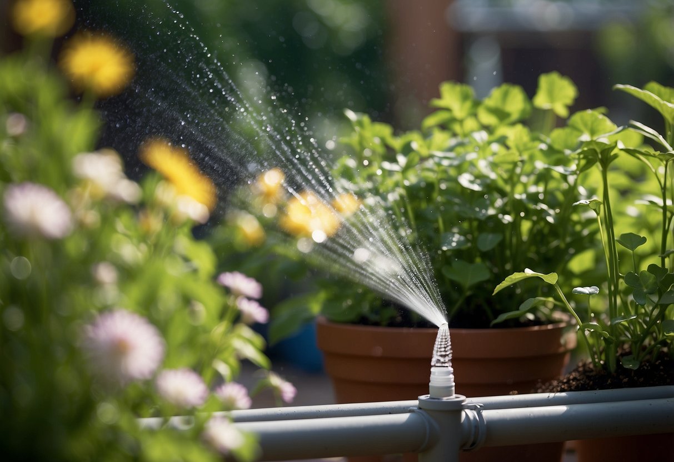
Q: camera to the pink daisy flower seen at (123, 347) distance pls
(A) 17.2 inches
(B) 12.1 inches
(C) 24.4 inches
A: C
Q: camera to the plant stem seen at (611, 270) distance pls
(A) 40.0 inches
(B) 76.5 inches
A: A
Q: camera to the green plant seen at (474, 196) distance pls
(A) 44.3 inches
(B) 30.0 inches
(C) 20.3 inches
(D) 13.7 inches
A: A
